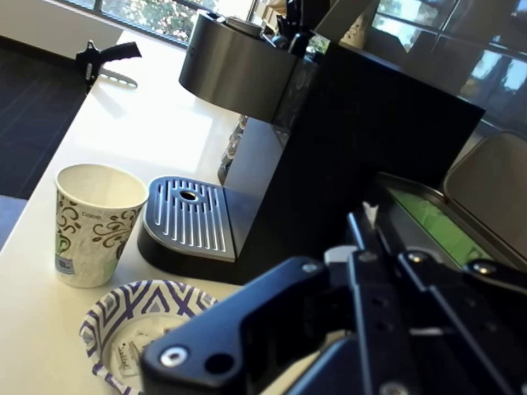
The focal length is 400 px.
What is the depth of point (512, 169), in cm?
49.8
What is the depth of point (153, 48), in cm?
147.6
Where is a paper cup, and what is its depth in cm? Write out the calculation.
Position in the image: (101, 193)
Endpoints: (101, 165), (101, 284)
Apparent size = 284 - 165 = 119 px
Physical size ≈ 13.1 cm
Distance from the camera = focal length * physical size / apparent size = 400 * 13.1 / 119 = 44.0 cm
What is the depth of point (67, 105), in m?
2.755
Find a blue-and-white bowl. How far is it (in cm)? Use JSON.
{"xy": [150, 300], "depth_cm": 42.9}
